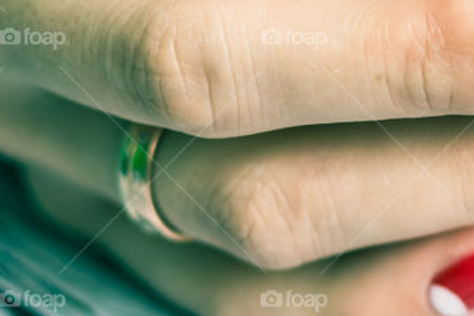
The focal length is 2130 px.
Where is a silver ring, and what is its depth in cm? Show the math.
Location: (142, 180)
Edges: (130, 123), (153, 234)
Span in the image = √((153 − 130)² + (234 − 123)²) = 113 px
Physical span ≈ 1.5 cm
Distance from the camera = focal length × physical span ÷ span in the image = 2130 × 1.5 ÷ 113 = 28.3 cm
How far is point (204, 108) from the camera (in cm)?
27.0
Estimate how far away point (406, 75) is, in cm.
26.5
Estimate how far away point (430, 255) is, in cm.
28.9
